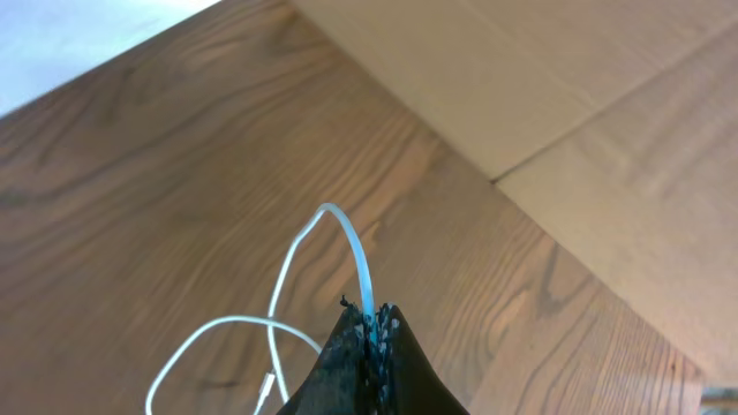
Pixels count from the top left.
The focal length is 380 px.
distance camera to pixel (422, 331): 39.6 centimetres
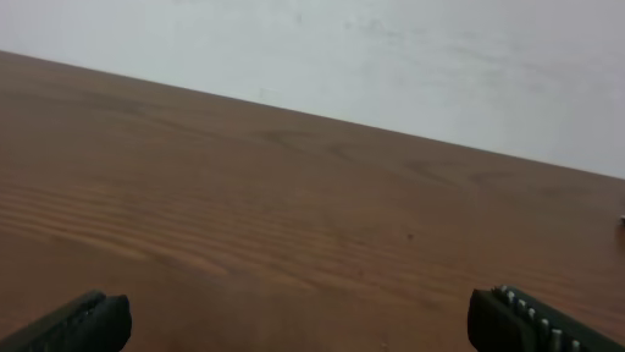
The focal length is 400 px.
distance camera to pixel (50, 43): 57.6 centimetres
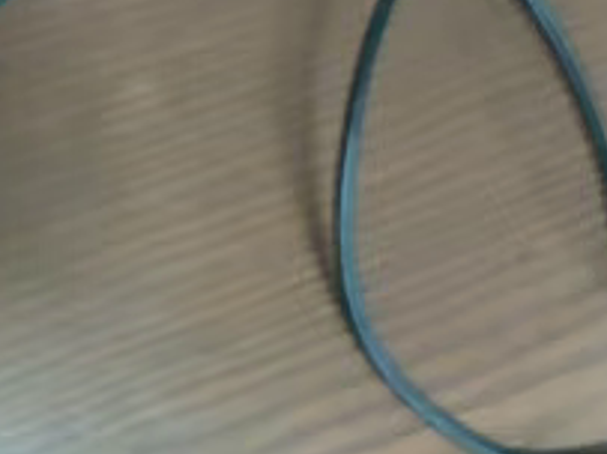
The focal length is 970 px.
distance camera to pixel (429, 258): 28.5 centimetres
